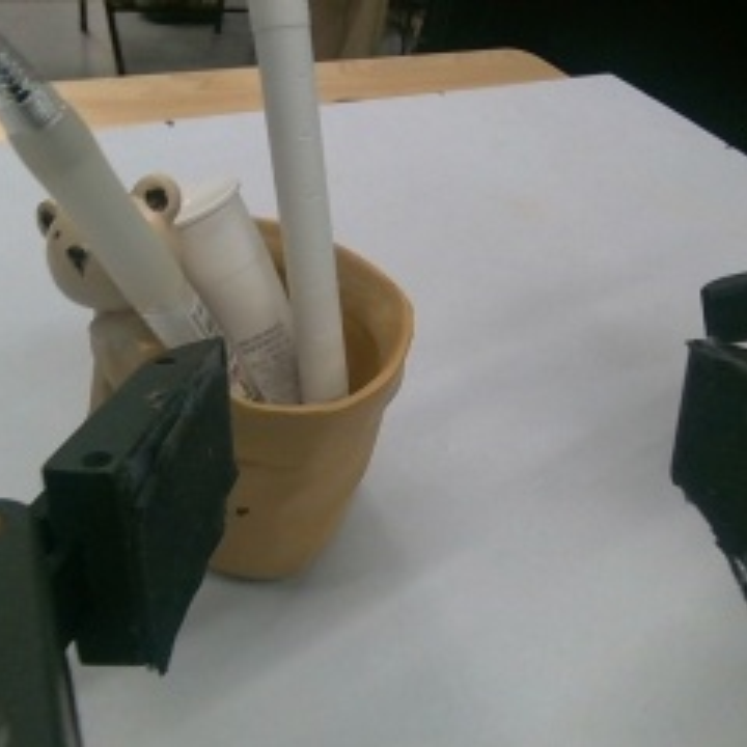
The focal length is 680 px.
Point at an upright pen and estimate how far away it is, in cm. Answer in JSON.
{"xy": [300, 188], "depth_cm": 15.6}
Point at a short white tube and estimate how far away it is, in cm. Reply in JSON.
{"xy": [238, 297], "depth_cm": 17.0}
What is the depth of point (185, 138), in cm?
36.4
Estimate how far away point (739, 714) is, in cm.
19.8
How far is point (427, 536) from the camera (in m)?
0.22
